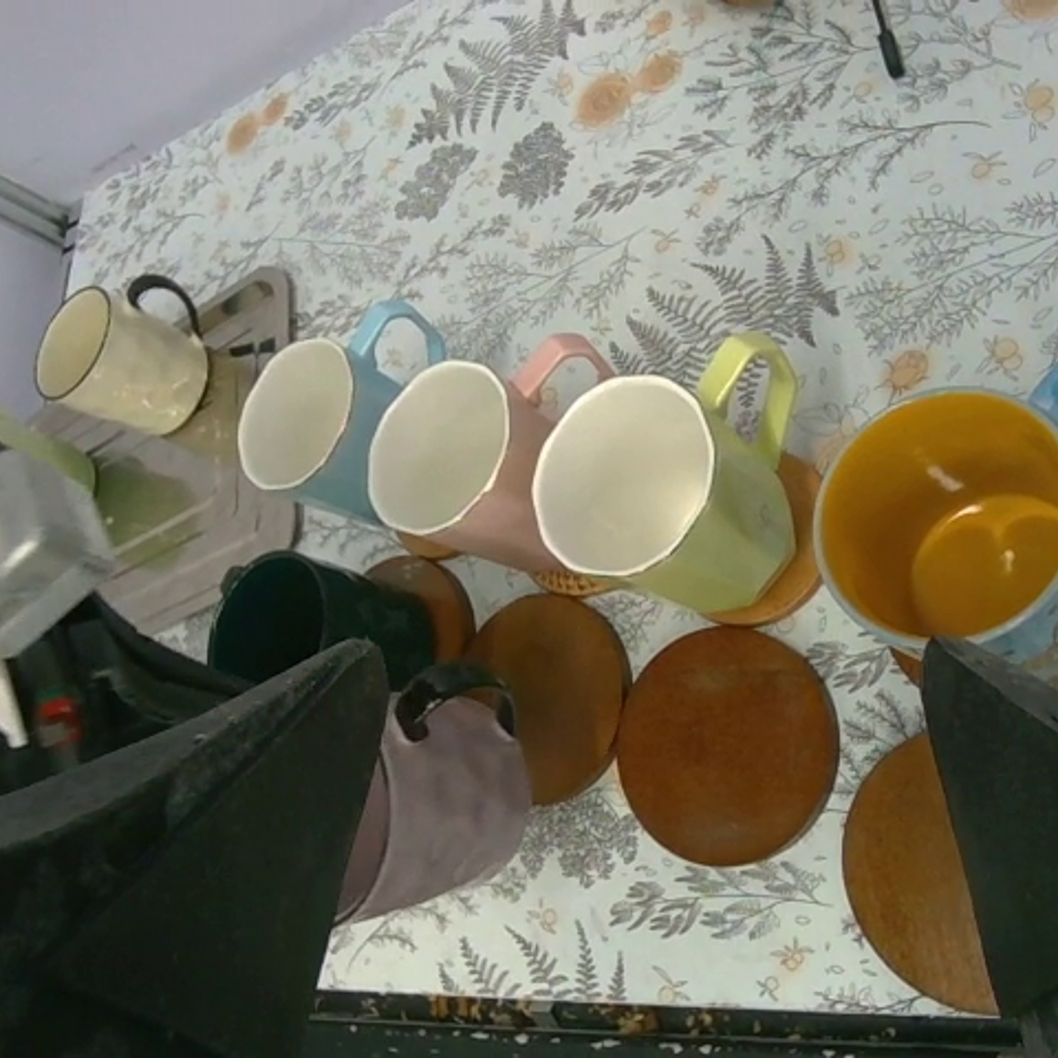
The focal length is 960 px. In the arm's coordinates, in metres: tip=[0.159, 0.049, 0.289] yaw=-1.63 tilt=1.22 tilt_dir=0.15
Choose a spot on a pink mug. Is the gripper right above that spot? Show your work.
Pink mug: pixel (463, 430)
Spot straight below the gripper: (1006, 761)
Error right in the image ≈ -0.208 m
Error up in the image ≈ 0.153 m
Image right, in the arm's axes = (cos(yaw), sin(yaw)) = (cos(-1.63), sin(-1.63)) = (-0.059, -0.998)
Image up, in the arm's axes = (-sin(yaw), cos(yaw)) = (0.998, -0.059)
Move = error right × image right + error up × image up = -0.208 × (-0.059, -0.998) + 0.153 × (0.998, -0.059) = (0.165, 0.199) m
Target = tip + move = (0.159, 0.049) + (0.165, 0.199) = (0.324, 0.248) m
Length of the move = √(0.165² + 0.199²) = 0.259 m
Lined up (within 0.02 m)? 0.259 ≥ 0.02, so no
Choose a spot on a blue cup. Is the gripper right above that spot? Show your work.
Blue cup: pixel (320, 397)
Spot straight below the gripper: (1006, 761)
Error right in the image ≈ -0.300 m
Error up in the image ≈ 0.188 m
Image right, in the arm's axes = (cos(yaw), sin(yaw)) = (cos(-1.63), sin(-1.63)) = (-0.059, -0.998)
Image up, in the arm's axes = (-sin(yaw), cos(yaw)) = (0.998, -0.059)
Move = error right × image right + error up × image up = -0.300 × (-0.059, -0.998) + 0.188 × (0.998, -0.059) = (0.205, 0.288) m
Target = tip + move = (0.159, 0.049) + (0.205, 0.288) = (0.364, 0.337) m
Length of the move = √(0.205² + 0.288²) = 0.354 m
Lined up (within 0.02 m)? 0.354 ≥ 0.02, so no
